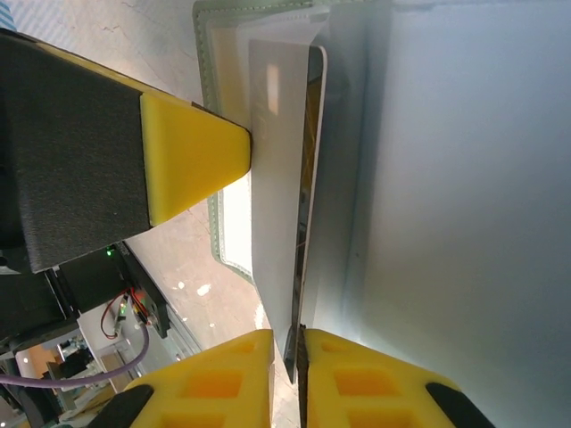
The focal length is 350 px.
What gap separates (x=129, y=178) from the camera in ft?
0.294

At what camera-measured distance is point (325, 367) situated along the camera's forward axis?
0.069m

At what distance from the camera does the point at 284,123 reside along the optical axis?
0.092 metres

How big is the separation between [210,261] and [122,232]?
116 mm

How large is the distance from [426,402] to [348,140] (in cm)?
6.2

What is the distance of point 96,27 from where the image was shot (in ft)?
0.684

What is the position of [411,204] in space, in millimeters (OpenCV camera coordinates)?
(32, -3, 85)

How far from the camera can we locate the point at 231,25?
112mm

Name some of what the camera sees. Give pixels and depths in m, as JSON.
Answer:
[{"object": "silver VIP card", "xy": [278, 178], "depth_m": 0.100}]

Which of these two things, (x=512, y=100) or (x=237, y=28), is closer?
(x=512, y=100)

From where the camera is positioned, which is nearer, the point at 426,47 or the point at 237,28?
the point at 426,47

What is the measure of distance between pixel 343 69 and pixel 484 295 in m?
0.061

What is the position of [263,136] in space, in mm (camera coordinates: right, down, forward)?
(-5, -24, 107)

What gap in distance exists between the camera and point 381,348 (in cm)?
11.4

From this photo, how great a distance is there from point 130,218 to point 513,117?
0.292 ft

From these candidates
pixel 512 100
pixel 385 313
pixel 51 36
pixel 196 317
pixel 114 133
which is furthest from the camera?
pixel 51 36

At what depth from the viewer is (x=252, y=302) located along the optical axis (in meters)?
0.182

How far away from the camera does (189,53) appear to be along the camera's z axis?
138 mm
